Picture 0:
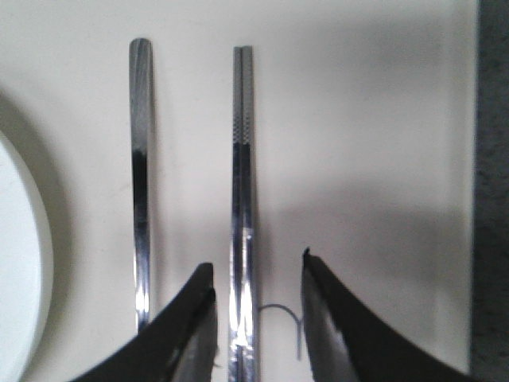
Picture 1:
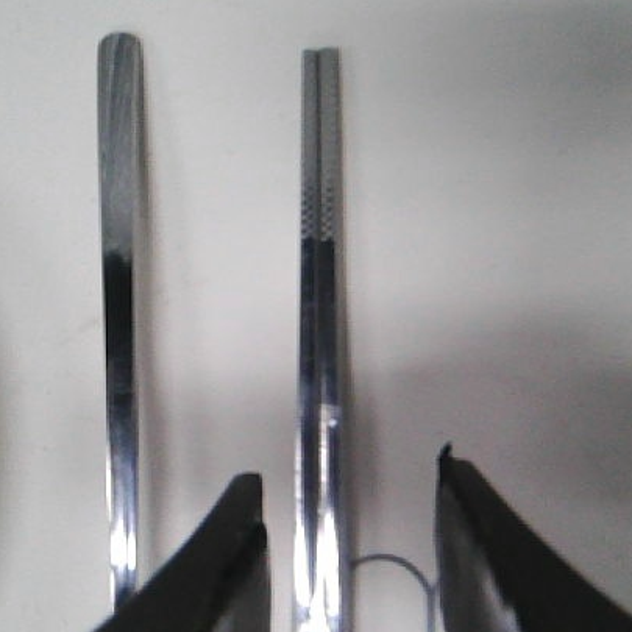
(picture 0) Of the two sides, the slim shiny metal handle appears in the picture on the left.
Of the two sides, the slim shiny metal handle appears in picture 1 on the left.
